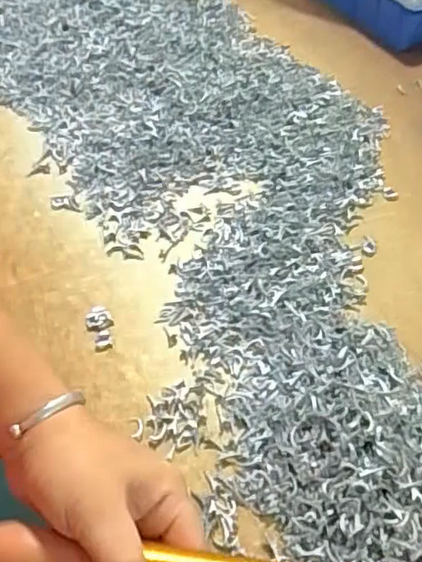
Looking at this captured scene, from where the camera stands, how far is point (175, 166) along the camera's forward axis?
0.708 metres

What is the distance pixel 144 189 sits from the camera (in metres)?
0.686

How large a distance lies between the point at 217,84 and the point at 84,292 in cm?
35.7

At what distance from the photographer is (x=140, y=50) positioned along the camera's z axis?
85.2cm

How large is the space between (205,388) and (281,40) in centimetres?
56.9

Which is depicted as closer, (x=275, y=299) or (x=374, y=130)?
(x=275, y=299)

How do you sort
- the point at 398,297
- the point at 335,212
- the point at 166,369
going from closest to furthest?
the point at 166,369
the point at 398,297
the point at 335,212

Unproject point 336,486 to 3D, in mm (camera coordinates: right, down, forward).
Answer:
(95, 156, 454)

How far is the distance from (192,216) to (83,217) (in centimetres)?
11.9

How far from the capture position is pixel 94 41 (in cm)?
87.8

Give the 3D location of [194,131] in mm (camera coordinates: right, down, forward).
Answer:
(-19, -181, 736)

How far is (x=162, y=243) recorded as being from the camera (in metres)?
0.645

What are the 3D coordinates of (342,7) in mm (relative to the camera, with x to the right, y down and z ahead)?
(193, -400, 880)

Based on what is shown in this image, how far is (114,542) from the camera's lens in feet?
0.871

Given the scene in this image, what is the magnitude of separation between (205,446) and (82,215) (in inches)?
11.82

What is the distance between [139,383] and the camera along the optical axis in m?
0.540

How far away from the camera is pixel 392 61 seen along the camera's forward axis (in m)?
0.837

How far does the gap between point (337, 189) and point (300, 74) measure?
0.729 feet

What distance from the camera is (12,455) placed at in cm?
30.2

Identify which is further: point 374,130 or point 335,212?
point 374,130

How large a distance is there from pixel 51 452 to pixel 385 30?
795mm

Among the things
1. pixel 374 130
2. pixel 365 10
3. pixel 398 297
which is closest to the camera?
pixel 398 297
